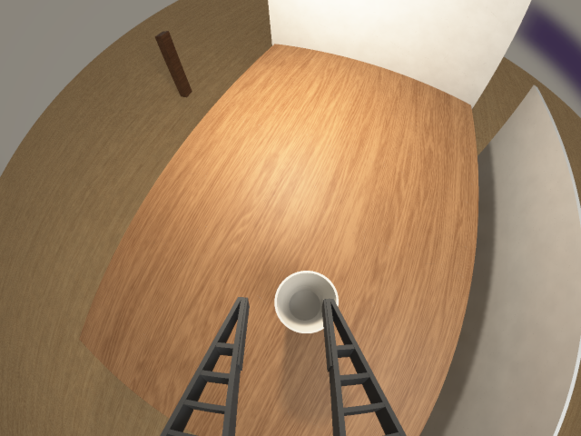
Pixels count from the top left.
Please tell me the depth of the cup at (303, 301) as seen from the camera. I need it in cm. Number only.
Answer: 42.5
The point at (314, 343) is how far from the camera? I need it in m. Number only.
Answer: 0.397
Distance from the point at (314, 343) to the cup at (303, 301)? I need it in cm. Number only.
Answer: 8.3
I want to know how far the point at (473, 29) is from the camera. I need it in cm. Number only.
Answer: 41.6
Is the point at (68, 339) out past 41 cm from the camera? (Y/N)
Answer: Y
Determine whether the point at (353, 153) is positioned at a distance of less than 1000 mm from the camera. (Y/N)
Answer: Y
